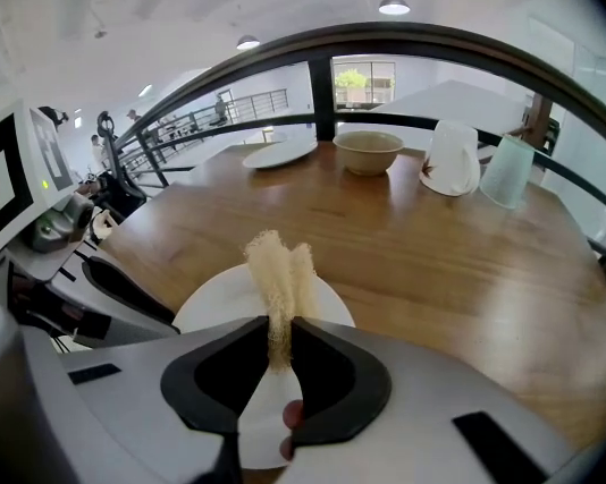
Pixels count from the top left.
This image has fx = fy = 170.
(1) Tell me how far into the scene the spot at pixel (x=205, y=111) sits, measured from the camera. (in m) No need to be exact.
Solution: 3.19 metres
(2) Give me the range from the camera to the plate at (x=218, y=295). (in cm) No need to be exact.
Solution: 14 centimetres
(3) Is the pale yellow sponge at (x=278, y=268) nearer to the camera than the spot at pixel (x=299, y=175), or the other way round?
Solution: the pale yellow sponge at (x=278, y=268)
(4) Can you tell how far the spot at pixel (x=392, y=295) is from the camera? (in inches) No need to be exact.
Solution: 5 inches
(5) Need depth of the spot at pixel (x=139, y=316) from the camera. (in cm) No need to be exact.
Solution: 8 centimetres
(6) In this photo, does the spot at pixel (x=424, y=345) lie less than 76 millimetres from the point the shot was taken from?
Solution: no
